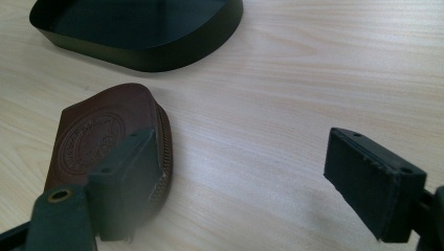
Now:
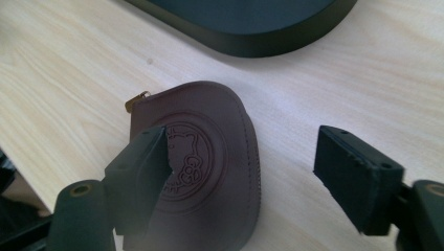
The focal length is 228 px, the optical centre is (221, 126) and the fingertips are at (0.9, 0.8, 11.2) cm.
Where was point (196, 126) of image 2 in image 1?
[113, 113]
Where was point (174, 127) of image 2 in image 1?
[95, 118]
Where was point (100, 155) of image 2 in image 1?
[30, 171]
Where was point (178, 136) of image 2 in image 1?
[97, 124]
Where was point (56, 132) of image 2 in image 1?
out of view
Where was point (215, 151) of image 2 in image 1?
[126, 129]
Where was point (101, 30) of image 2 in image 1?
[46, 74]
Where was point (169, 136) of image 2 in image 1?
[89, 126]
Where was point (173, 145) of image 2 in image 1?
[92, 131]
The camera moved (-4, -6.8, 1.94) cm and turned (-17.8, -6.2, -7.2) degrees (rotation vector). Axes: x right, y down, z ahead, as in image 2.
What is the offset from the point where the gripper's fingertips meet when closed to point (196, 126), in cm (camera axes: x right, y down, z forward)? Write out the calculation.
Match in image 1: (113, 113)
Lens distortion: small
With the camera's turn undone = (113, 113) rotated by (17.8, 6.2, 7.2) degrees = (142, 28)
Shift in y = 28 − 126 = -98 px
Pixels from centre = 28 − 126 = -98 px
Depth = (focal length × move down − pixels from centre × move ahead) ÷ shift = (228 × (-6.8) − (-98) × 1.94) ÷ (-98) = (-1550.4 − (-190.12)) ÷ (-98) = -1360.28 ÷ (-98) = 13.9 cm
Right of the camera = (x − centre x) × depth ÷ focal length = (196 − 221) × 13.9 ÷ 228 = -1.5 cm
Down from the camera = (y − centre y) × depth ÷ focal length = (126 − 126) × 13.9 ÷ 228 = 0.0 cm
From the fingertips = (right, down, depth) − fingertips = (-1.5, 0.0, 13.9) − (0.9, 0.8, 11.2) = (-2.4, -0.8, 2.7) cm
Would closing now pinch that exact spot? no
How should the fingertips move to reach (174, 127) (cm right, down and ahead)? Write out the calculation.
Match in image 1: (95, 118)
Lens distortion: small
With the camera's turn undone = (95, 118) rotated by (17.8, 6.2, 7.2) degrees = (125, 31)
Shift in y = 31 − 127 = -96 px
Pixels from centre = 31 − 126 = -95 px
Depth = (focal length × move down − pixels from centre × move ahead) ÷ shift = (228 × (-6.8) − (-95) × 1.94) ÷ (-96) = (-1550.4 − (-184.3)) ÷ (-96) = -1366.1 ÷ (-96) = 14.2 cm
Right of the camera = (x − centre x) × depth ÷ focal length = (174 − 221) × 14.2 ÷ 228 = -2.9 cm
Down from the camera = (y − centre y) × depth ÷ focal length = (127 − 126) × 14.2 ÷ 228 = 0.1 cm
From the fingertips = (right, down, depth) − fingertips = (-2.9, 0.1, 14.2) − (0.9, 0.8, 11.2) = (-3.8, -0.7, 3.0) cm
Would closing now pinch that exact spot? no
